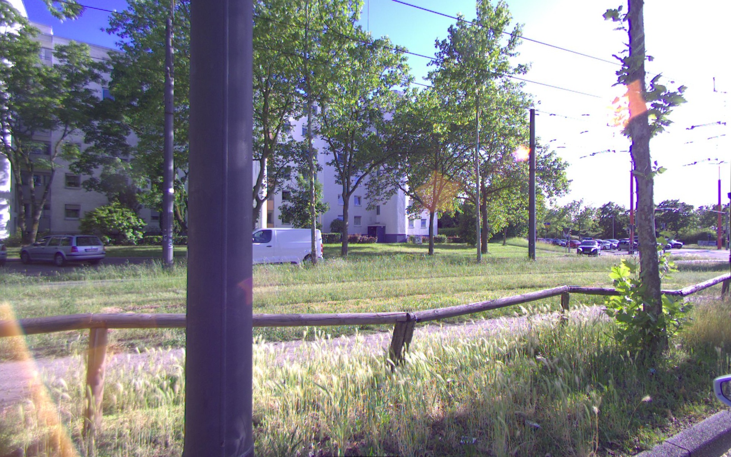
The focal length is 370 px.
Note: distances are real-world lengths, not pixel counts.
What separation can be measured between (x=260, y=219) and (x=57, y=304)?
3505 cm

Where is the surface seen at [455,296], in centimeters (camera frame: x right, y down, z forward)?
(187, 135, 801)

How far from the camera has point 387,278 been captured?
11848mm

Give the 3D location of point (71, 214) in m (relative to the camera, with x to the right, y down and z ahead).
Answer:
(-30.42, -1.68, 38.46)

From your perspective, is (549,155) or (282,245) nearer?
(282,245)

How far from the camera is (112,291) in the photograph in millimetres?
8451

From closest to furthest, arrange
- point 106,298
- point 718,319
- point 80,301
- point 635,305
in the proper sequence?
point 635,305 → point 718,319 → point 80,301 → point 106,298

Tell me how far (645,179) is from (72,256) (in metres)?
21.5

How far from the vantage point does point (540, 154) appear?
106ft

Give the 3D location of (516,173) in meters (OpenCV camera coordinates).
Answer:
(11.19, -4.17, 28.26)

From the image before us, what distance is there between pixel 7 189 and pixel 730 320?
1658 inches

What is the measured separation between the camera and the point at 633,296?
14.7ft

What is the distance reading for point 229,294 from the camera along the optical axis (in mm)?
7856

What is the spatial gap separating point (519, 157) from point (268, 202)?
29133mm

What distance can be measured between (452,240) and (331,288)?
4491 centimetres

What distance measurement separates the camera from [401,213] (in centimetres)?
5226

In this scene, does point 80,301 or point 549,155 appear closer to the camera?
point 80,301

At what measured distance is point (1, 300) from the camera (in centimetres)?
730

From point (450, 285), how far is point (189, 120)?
8.95 m

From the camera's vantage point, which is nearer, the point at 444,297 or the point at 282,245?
the point at 444,297

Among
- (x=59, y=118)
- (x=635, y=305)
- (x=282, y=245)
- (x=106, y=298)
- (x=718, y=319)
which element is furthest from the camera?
(x=59, y=118)

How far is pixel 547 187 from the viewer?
3452 centimetres

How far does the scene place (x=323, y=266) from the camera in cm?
1492
